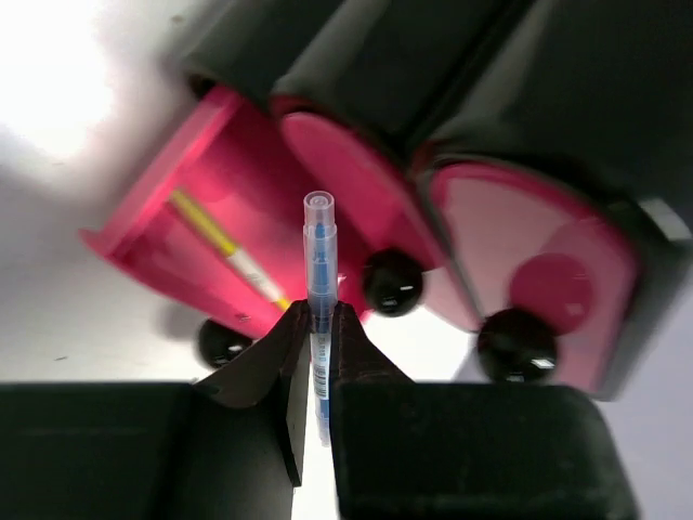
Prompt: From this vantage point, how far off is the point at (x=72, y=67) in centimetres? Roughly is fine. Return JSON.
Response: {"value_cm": 15}

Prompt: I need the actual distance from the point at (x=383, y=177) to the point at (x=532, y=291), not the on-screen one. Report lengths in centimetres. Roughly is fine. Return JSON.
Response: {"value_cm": 6}

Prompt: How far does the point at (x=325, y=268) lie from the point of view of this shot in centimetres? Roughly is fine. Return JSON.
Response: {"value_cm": 13}

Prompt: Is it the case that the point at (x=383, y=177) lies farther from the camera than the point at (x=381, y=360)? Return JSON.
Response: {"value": true}

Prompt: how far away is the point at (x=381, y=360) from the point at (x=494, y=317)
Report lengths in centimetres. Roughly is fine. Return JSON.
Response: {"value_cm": 8}

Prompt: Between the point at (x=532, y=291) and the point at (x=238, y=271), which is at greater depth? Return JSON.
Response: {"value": "point at (x=238, y=271)"}

